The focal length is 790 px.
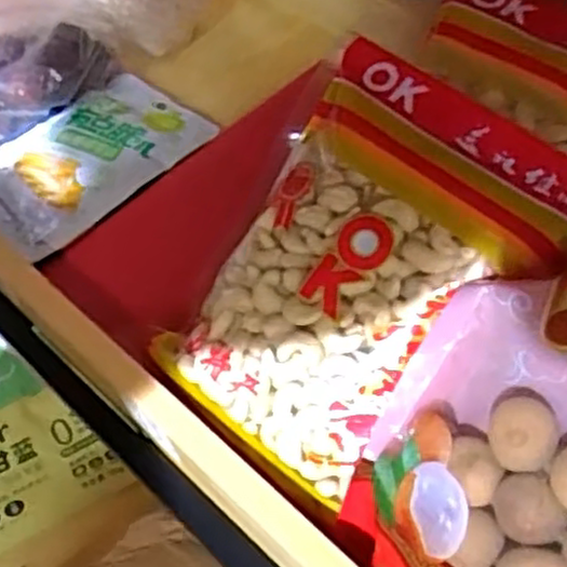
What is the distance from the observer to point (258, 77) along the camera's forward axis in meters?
0.60

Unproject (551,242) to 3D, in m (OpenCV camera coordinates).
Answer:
(0.117, -0.018, 0.346)

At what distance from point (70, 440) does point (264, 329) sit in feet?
1.77

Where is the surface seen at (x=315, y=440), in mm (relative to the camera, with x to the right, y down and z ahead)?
(15, 71, 359)

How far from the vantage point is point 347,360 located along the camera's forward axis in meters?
0.36

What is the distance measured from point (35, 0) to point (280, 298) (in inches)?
12.20

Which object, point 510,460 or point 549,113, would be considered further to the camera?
point 549,113

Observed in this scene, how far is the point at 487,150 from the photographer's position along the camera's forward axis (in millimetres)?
375

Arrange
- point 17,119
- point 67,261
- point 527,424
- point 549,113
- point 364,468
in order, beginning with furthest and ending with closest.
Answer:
1. point 17,119
2. point 67,261
3. point 549,113
4. point 364,468
5. point 527,424

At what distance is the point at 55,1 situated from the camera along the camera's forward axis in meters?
0.55

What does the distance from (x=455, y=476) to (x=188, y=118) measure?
1.109 ft

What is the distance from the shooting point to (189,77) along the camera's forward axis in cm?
60.2

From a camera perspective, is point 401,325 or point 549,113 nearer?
point 401,325

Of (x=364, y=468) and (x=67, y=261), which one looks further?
(x=67, y=261)

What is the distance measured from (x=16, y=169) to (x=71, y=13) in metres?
0.12

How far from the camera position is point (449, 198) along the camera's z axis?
0.36 metres

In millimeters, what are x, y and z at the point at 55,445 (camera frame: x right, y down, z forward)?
(-243, 173, 842)

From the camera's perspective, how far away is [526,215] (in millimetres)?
350

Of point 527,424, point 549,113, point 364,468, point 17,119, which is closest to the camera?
point 527,424

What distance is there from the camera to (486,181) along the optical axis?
1.179 ft

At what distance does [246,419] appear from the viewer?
1.232 ft

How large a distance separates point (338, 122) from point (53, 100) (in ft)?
0.79

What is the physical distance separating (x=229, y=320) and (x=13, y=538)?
1.684ft
